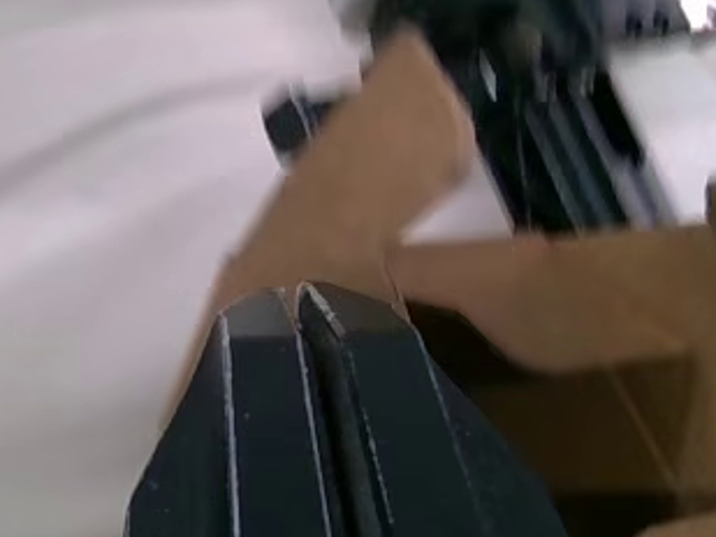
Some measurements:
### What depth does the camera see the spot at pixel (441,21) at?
17.1 cm.

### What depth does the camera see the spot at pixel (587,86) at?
17.9 cm.

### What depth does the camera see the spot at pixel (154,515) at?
6.2 cm.

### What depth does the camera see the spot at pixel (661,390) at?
12.1 cm.

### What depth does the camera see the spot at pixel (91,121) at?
22.5 cm.

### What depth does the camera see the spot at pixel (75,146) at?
22.1 cm.

